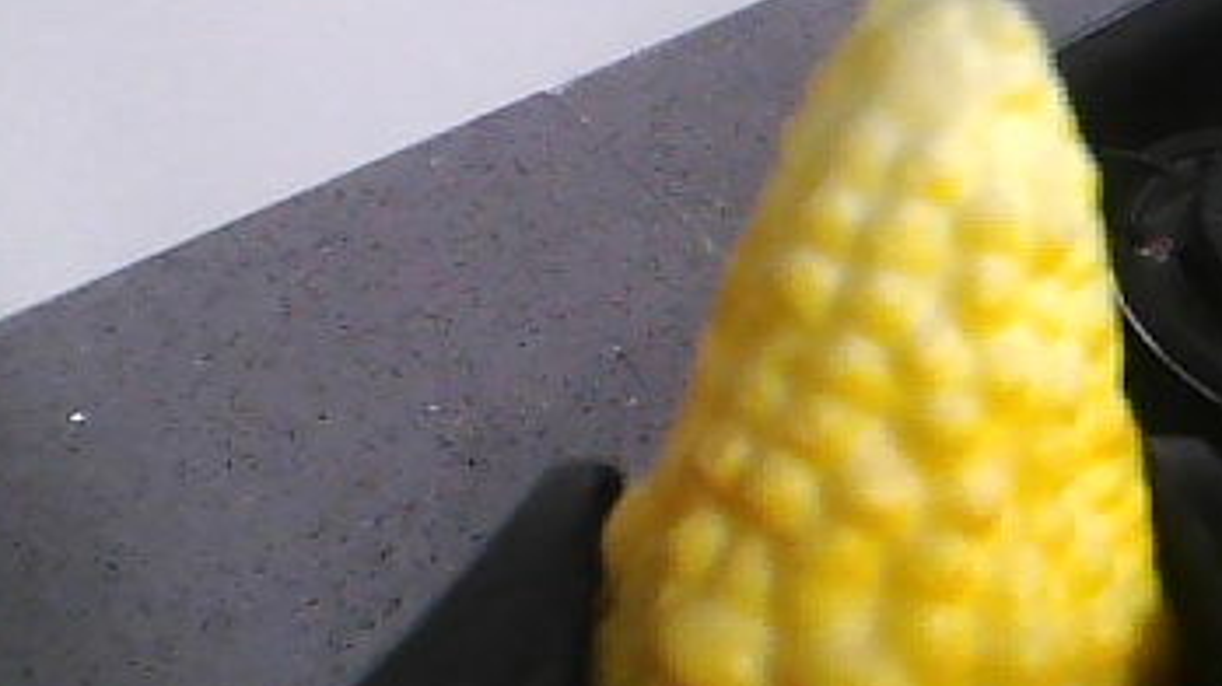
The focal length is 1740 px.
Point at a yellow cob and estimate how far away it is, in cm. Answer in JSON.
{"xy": [880, 645], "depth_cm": 9.2}
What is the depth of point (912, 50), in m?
0.098
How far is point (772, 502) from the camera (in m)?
0.095
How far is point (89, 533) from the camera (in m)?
0.562
